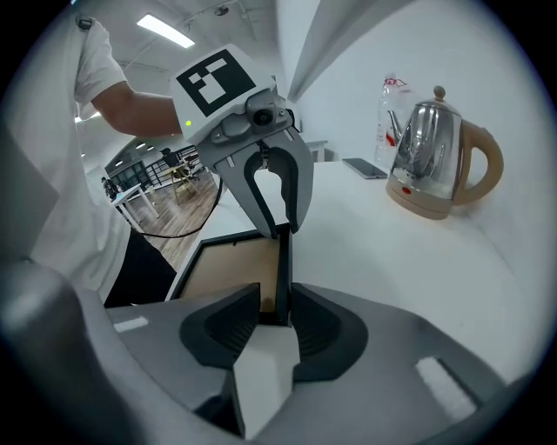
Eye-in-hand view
**Question:** Of the two, the spot at pixel x=185, y=219 and the spot at pixel x=172, y=291, which is closest to the camera?
**Answer:** the spot at pixel x=172, y=291

**Question:** how far away is the spot at pixel x=254, y=285 from the camera in this shot
**Answer:** 4.1 inches

**Question:** Estimate the camera's range to the spot at pixel x=381, y=283.
**Answer:** 4.6 inches

**Question:** Depth estimate for the spot at pixel x=331, y=266, please.
**Answer:** 5.9 inches

**Question:** distance camera the spot at pixel x=263, y=115
**Answer:** 3.8 inches

**Question:** What's the z-distance of the spot at pixel x=260, y=173 from the camera?
**Answer:** 17.6 inches

